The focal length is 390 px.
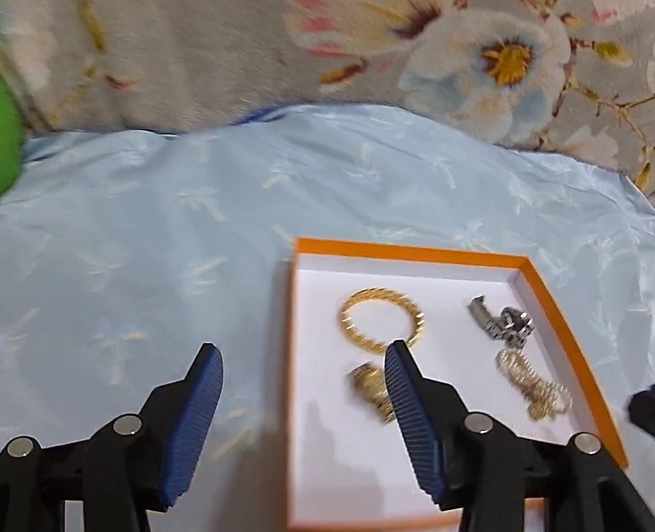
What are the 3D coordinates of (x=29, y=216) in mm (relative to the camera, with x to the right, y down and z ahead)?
(-283, -44, 286)

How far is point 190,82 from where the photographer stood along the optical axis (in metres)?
0.382

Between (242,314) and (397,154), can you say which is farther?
(397,154)

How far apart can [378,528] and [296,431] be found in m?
0.072

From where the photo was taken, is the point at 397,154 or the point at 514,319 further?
the point at 397,154

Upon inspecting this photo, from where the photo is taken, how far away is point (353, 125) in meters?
0.410

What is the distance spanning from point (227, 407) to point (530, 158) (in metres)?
0.476

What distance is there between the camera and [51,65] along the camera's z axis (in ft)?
1.058

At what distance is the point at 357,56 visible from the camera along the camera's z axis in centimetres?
37.8

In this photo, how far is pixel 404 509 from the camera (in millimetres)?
173

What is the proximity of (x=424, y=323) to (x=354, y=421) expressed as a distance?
0.324ft

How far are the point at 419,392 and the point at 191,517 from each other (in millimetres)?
142

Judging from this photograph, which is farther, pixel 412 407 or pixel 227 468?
pixel 227 468

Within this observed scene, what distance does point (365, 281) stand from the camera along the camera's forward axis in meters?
0.302

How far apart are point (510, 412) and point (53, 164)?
0.490 m

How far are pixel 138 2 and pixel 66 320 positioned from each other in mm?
319

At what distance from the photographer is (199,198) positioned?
0.338 metres

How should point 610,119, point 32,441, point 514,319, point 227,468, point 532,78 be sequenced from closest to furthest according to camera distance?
point 32,441 < point 227,468 < point 514,319 < point 532,78 < point 610,119

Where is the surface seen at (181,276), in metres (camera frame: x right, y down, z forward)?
(-0.108, 0.009, 0.273)

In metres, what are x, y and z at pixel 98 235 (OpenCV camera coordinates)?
(-0.191, -0.024, 0.282)

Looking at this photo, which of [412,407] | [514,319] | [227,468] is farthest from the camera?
[514,319]

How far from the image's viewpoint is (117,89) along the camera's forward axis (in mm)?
368

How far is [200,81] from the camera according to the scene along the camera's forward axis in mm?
385
